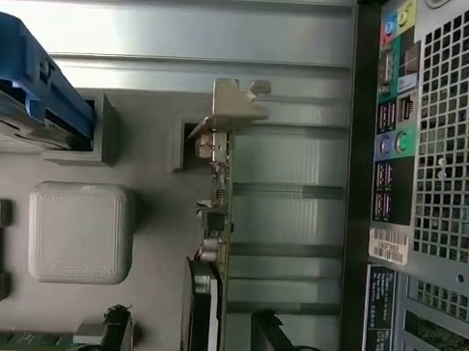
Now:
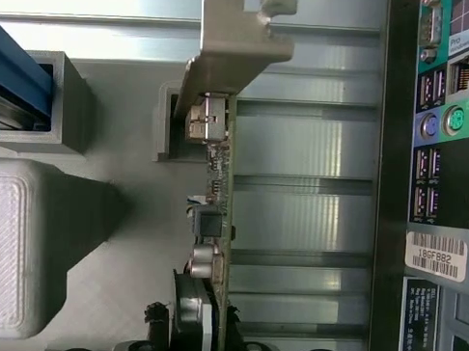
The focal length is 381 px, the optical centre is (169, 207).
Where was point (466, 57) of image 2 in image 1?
[409, 95]
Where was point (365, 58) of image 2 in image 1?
[337, 88]
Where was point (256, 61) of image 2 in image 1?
[246, 119]
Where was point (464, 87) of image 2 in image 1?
[408, 117]
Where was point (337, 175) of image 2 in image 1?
[316, 182]
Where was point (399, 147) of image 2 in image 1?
[363, 160]
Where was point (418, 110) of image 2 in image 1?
[378, 132]
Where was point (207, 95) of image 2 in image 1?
[214, 131]
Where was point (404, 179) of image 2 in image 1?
[368, 187]
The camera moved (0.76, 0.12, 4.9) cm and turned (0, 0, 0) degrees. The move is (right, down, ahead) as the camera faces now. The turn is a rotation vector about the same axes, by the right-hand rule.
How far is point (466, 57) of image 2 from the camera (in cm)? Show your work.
Match in image 1: (409, 95)
Lens distortion: small
Without the rotation = (409, 95) rotated by (0, 0, 0) degrees = (409, 95)
Shift in x = 409 - 466 = -57 px
Pixels from centre = 409 - 169 = 240 px
Depth = (focal length * move right - pixels from centre * move ahead) / shift = (381 * 0.76 - 240 * 4.9) / (-57) = (289.56 - 1176) / (-57) = -886.44 / (-57) = 15.6 cm
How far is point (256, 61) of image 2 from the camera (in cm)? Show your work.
Match in image 1: (246, 119)
Lens distortion: small
Without the rotation = (246, 119) rotated by (0, 0, 0) degrees = (246, 119)
Shift in y = 119 - 61 = 58 px
Pixels from centre = 119 - 207 = -88 px
Depth = (focal length * move down - pixels from centre * move ahead) / shift = (381 * 0.12 - (-88) * 4.9) / 58 = (45.72 - (-431.2)) / 58 = 476.92 / 58 = 8.2 cm
